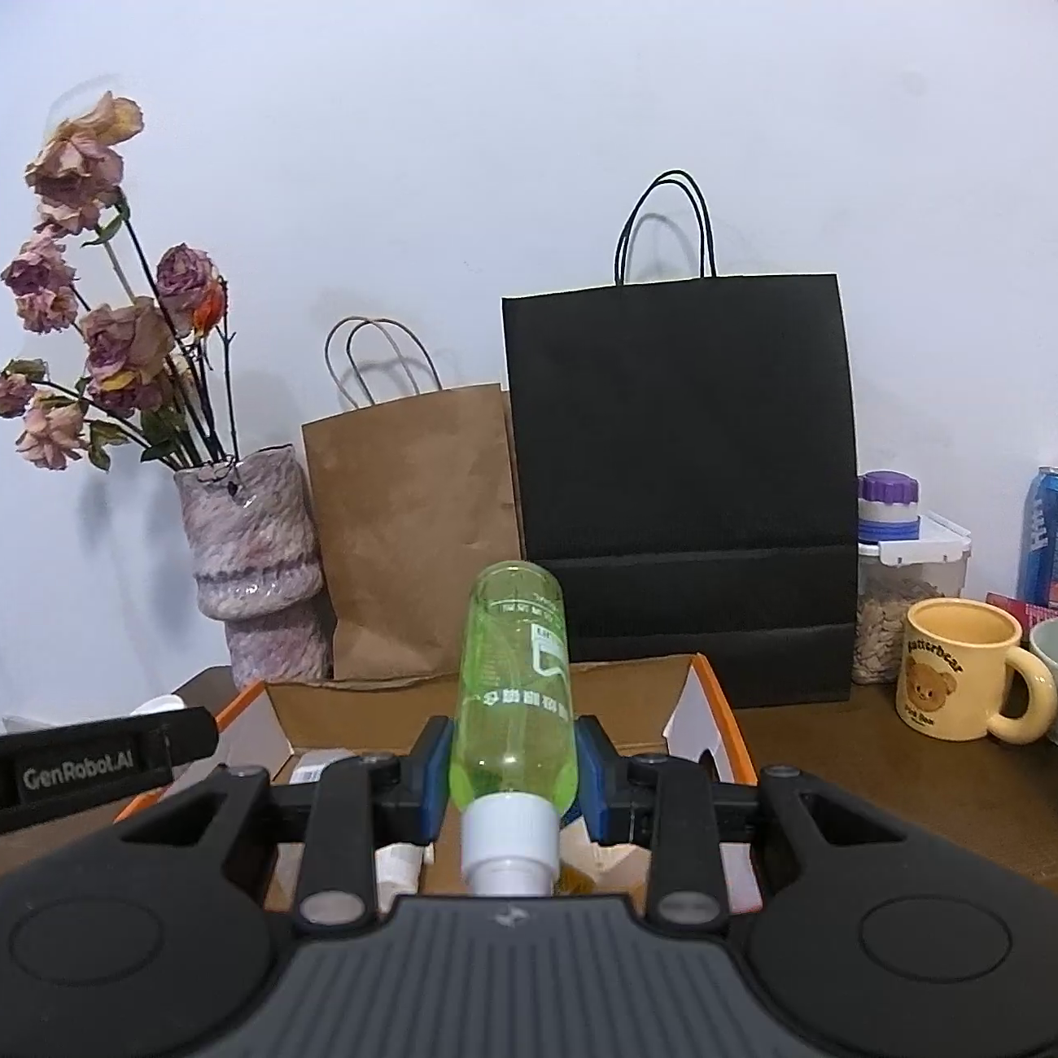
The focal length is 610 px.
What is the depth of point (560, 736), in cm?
12.6
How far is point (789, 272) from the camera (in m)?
0.44
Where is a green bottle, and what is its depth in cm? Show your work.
Pixel: (513, 744)
Edges: (456, 728), (573, 728)
Apparent size = 573 - 456 = 117 px
Actual size: about 2.5 cm
Distance from the camera = focal length * actual size / apparent size = 610 * 2.5 / 117 = 13.0 cm
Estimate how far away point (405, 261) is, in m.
0.51
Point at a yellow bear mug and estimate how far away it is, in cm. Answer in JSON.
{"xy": [961, 655], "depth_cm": 32.2}
